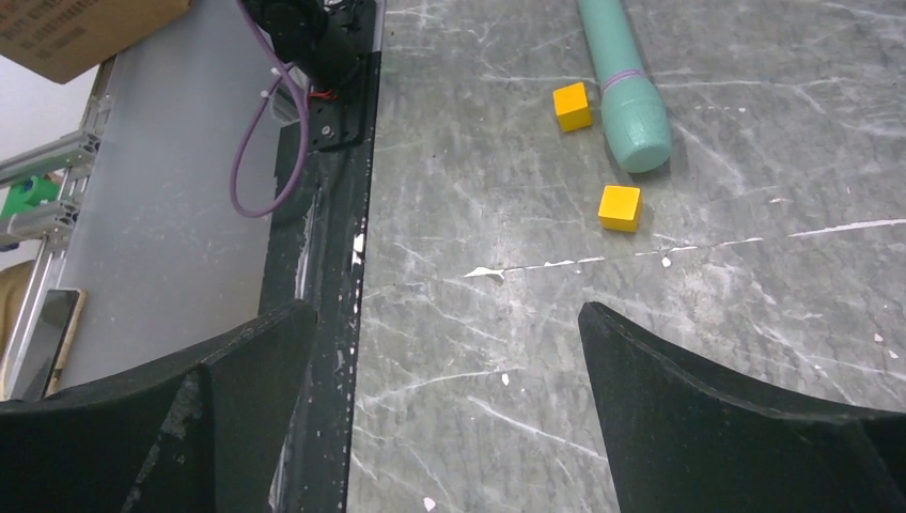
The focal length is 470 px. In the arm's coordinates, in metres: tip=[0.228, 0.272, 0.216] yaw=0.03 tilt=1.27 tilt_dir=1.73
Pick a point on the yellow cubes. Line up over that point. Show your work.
Yellow cubes: pixel (572, 105)
Spot straight below the gripper: (570, 379)
Error right in the image ≈ 0.024 m
Error up in the image ≈ 0.207 m
Image right, in the arm's axes = (cos(yaw), sin(yaw)) = (cos(0.03), sin(0.03)) = (1.000, 0.030)
Image up, in the arm's axes = (-sin(yaw), cos(yaw)) = (-0.030, 1.000)
Move = error right × image right + error up × image up = 0.024 × (1.000, 0.030) + 0.207 × (-0.030, 1.000) = (0.018, 0.208) m
Goal = tip + move = (0.228, 0.272) + (0.018, 0.208) = (0.246, 0.480) m
Length of the move = √(0.018² + 0.208²) = 0.209 m
Lined up before the move (within 0.02 m)? 0.209 ≥ 0.02, so no
